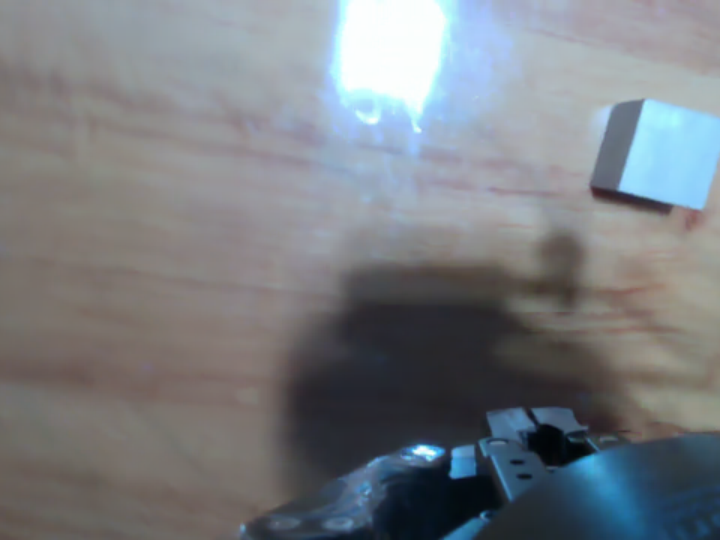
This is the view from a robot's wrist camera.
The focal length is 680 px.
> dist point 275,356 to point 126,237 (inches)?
4.5in.
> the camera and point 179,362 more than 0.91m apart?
No.
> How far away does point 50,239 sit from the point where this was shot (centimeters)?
42.6cm.
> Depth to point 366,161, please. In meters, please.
0.409m.
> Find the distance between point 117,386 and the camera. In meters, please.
0.442m.
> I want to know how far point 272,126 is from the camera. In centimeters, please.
40.8cm.
